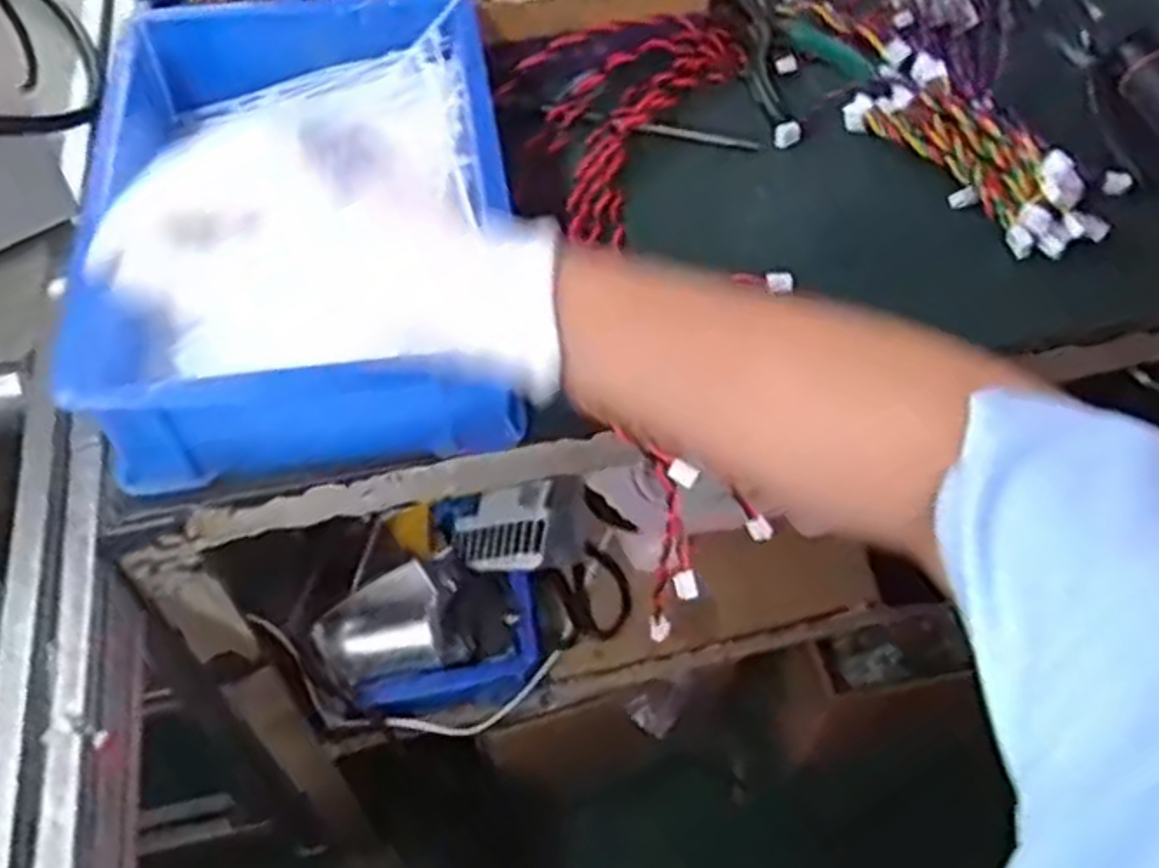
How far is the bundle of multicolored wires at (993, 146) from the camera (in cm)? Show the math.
Endpoints: (881, 74), (1101, 241)
True size ≈ 16.8 cm
Size in the image = √((1101 − 881)² + (241 − 74)²) = 276 px
Focal length ≈ 1020 px
Distance = focal length × true size / size in the image = 1020 × 16.8 / 276 = 62.1 cm
